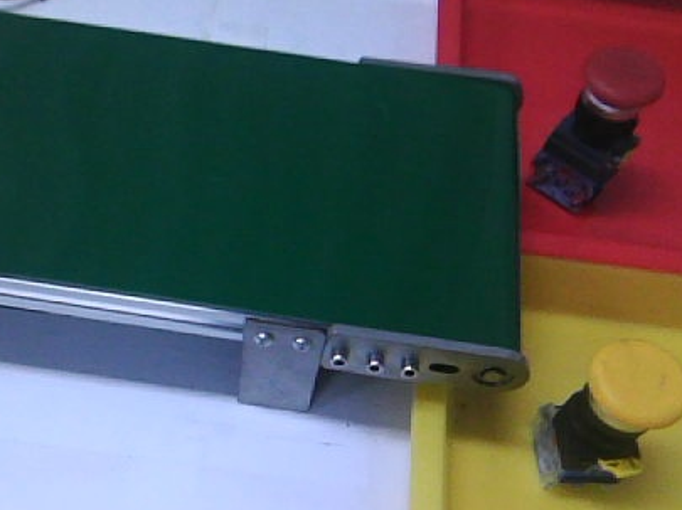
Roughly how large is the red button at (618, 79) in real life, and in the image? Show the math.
Physical size: about 3.5 cm
Edges: (586, 79), (664, 79)
Size in the image = 664 - 586 = 78 px
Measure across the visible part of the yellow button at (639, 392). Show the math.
Physical size: about 3.5 cm
Edges: (639, 340), (639, 430)
Size in the image = 430 - 340 = 90 px
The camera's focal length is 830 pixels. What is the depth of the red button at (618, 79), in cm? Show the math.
Distance from the camera = focal length * physical size / size in the image = 830 * 3.5 / 78 = 37.2 cm
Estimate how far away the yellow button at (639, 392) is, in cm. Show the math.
Distance from the camera = focal length * physical size / size in the image = 830 * 3.5 / 90 = 32.3 cm
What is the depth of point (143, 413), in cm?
38.1
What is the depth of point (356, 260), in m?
0.342
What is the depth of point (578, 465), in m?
0.349
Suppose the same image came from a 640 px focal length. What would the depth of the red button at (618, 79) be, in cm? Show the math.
Distance from the camera = focal length * physical size / size in the image = 640 * 3.5 / 78 = 28.7 cm
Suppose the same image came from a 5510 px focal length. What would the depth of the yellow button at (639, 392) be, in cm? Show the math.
Distance from the camera = focal length * physical size / size in the image = 5510 * 3.5 / 90 = 214.3 cm
